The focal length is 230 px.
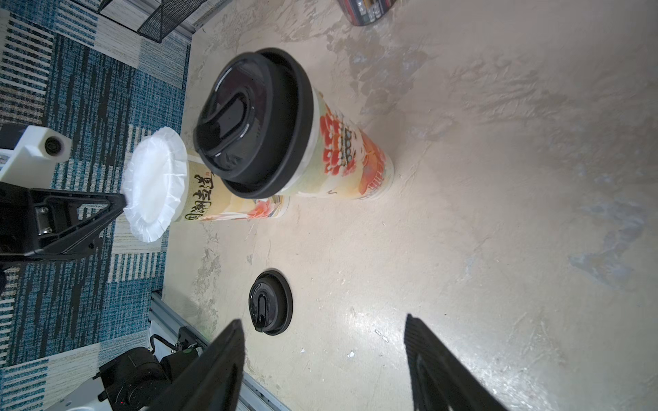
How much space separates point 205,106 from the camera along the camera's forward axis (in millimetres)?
153

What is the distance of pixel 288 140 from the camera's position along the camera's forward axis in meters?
0.127

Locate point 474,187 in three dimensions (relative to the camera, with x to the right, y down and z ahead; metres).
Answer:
(0.142, -0.014, 0.218)

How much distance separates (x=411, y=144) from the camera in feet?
0.846

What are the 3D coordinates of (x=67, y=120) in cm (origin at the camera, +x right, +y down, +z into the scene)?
(-59.3, -17.9, 53.2)

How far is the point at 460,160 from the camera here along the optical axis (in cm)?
22.8

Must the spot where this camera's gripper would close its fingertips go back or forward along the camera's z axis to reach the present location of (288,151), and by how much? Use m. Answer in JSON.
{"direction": "forward", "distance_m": 0.029}

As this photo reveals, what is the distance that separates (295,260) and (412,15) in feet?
1.082

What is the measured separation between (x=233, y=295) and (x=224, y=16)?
1.953 feet

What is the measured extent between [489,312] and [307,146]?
0.210 meters

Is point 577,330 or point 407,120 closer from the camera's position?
point 577,330

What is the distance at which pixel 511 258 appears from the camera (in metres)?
0.198

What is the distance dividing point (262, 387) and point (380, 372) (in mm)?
220

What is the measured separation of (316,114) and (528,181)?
0.190 meters

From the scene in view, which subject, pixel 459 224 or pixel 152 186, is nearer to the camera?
pixel 459 224

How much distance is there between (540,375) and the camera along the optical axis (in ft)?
0.597

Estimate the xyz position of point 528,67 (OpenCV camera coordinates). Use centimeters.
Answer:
(17.8, -11.0, 20.2)

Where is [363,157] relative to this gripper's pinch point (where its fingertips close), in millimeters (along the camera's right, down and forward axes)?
(32, -86, 99)

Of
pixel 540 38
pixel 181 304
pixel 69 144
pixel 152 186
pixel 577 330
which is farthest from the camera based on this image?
pixel 181 304

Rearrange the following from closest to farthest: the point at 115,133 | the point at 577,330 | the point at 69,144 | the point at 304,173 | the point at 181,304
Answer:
the point at 304,173 < the point at 577,330 < the point at 69,144 < the point at 181,304 < the point at 115,133

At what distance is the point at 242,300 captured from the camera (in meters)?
0.418

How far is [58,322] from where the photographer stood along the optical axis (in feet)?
1.777

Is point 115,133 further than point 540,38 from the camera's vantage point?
Yes

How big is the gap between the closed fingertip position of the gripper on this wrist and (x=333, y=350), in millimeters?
237

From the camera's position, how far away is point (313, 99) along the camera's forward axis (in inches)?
5.10

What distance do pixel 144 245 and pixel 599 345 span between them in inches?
34.21

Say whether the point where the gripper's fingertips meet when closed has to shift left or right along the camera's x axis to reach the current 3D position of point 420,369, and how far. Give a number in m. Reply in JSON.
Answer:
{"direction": "right", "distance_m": 0.034}
